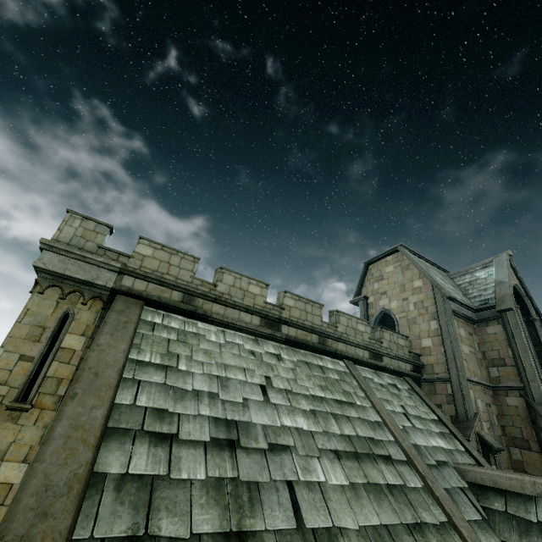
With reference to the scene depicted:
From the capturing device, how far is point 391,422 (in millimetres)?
9594

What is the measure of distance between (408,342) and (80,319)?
52.4 ft

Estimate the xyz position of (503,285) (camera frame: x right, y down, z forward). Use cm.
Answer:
(1327, 85, 1547)

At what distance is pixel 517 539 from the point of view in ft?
23.5

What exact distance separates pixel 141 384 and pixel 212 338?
2984 millimetres

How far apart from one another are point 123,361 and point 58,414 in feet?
5.53

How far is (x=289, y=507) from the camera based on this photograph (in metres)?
5.39

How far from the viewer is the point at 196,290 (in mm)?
9523

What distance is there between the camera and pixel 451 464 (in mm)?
9336

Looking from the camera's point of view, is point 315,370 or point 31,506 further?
point 315,370

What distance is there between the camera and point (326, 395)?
9.28 meters

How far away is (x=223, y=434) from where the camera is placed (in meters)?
6.11

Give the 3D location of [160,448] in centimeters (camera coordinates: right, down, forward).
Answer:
(-212, 340, 519)

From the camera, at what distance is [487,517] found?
7855mm

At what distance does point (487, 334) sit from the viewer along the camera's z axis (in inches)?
592

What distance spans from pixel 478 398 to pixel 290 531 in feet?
41.5

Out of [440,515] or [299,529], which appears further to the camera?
[440,515]

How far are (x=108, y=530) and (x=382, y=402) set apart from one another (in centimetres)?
968

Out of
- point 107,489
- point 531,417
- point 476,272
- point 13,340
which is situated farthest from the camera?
point 476,272

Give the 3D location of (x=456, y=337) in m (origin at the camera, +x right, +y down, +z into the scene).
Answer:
(9.41, 3.37, 13.72)

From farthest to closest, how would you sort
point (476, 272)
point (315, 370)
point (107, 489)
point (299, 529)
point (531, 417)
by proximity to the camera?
point (476, 272)
point (531, 417)
point (315, 370)
point (299, 529)
point (107, 489)

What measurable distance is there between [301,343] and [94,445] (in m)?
7.81

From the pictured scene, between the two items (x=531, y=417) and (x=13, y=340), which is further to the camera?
(x=531, y=417)
